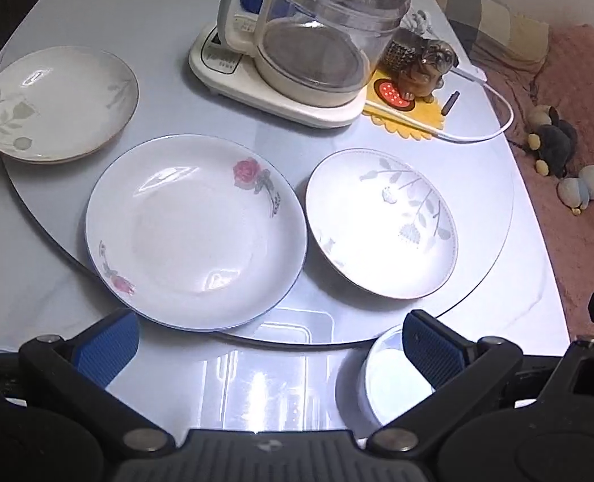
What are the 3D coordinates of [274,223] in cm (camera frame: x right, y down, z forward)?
(-2.1, -1.7, 40.8)

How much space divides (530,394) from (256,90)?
1.468 feet

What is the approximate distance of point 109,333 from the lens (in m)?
0.115

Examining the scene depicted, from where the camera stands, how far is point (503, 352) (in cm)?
9.2

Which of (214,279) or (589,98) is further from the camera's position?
(589,98)

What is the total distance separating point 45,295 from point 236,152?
235 mm

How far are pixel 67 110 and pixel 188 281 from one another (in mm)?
251

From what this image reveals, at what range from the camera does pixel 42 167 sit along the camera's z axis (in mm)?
377

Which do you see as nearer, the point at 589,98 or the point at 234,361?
the point at 234,361

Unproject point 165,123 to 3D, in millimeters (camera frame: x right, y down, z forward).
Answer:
(-147, -131, 451)

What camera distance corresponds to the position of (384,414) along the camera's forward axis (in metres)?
0.359

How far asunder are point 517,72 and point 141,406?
1.957 meters

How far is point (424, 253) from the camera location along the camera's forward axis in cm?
46.6

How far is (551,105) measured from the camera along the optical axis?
1.571m

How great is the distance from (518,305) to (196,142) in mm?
455

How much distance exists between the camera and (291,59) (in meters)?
0.443

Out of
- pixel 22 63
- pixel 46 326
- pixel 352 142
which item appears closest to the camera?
pixel 46 326

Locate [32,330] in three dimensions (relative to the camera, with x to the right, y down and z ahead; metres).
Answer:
(-0.234, 0.083, 0.323)

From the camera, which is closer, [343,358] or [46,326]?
[46,326]

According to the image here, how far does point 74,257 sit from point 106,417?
32.9 centimetres

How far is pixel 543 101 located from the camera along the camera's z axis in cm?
160.5

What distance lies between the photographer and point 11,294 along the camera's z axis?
32.9 cm

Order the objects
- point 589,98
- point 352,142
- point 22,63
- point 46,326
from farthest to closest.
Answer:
point 589,98 > point 352,142 > point 22,63 > point 46,326
